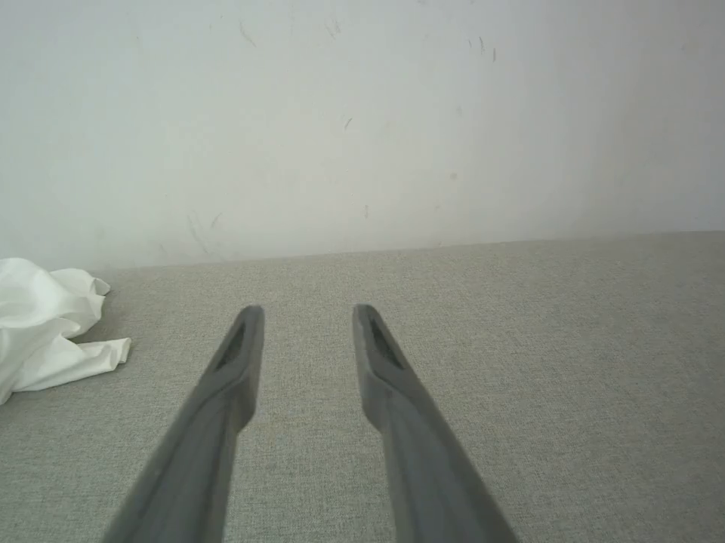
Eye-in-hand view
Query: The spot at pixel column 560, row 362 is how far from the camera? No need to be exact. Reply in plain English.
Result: The image puts the spot at pixel column 560, row 362 at a depth of 29 centimeters.
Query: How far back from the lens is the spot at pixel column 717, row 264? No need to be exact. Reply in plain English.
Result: The scene depth at the spot at pixel column 717, row 264 is 44 centimeters.
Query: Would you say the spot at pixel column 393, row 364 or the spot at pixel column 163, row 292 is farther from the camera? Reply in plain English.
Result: Checking the spot at pixel column 393, row 364 against the spot at pixel column 163, row 292, the farther from the camera turns out to be the spot at pixel column 163, row 292.
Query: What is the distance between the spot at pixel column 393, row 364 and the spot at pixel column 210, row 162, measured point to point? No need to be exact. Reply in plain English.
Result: The distance from the spot at pixel column 393, row 364 to the spot at pixel column 210, row 162 is 48 centimeters.
